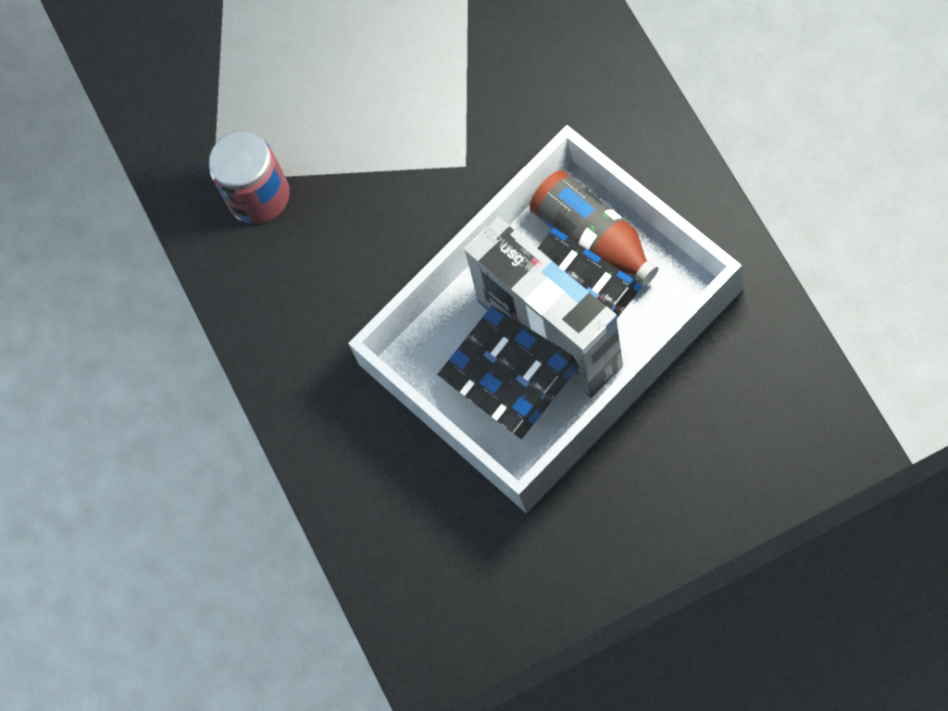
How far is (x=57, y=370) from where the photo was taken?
167.05 inches

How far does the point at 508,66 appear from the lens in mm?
3282

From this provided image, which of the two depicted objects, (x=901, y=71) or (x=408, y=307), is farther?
(x=901, y=71)

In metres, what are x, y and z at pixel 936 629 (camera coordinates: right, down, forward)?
(0.575, 0.341, 3.053)

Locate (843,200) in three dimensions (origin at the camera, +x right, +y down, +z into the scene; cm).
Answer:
(62.5, -26.2, 414.9)

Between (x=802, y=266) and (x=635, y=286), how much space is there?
116.3cm

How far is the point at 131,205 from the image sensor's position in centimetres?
434.2

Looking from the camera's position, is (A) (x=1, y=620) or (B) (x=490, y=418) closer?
(B) (x=490, y=418)

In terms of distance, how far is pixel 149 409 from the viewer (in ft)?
13.750

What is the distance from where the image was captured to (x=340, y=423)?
10.259 ft

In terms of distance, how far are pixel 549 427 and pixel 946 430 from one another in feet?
3.666

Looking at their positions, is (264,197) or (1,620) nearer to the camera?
(264,197)

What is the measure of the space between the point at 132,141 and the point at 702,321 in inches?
32.47

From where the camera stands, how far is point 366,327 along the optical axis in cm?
308.9

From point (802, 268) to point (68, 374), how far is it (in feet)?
4.162

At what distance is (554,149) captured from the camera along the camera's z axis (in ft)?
10.312

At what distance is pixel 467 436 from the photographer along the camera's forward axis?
121.75 inches
